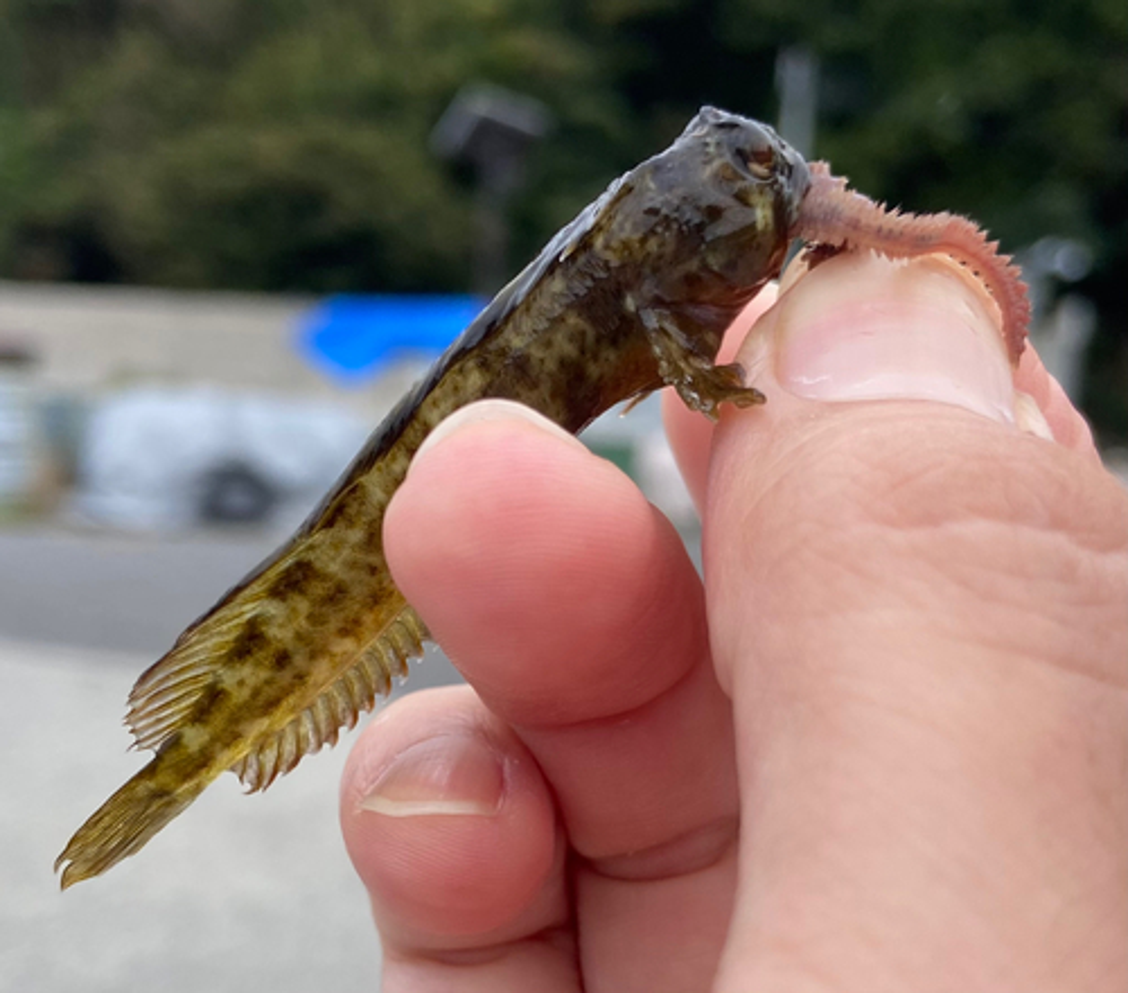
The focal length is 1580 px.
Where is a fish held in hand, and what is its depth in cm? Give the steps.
Pixel: (524, 353)
Endpoints: (57, 867), (815, 163)
Size in pixels = sqrt((815 - 57)^2 + (867 - 163)^2) = 1034 px
True size ≈ 7.0 cm
Distance from the camera = focal length * true size / size in pixels = 1580 * 7.0 / 1034 = 10.7 cm
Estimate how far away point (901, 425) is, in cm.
9.1
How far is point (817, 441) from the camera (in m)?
0.092
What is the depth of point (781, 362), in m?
0.100
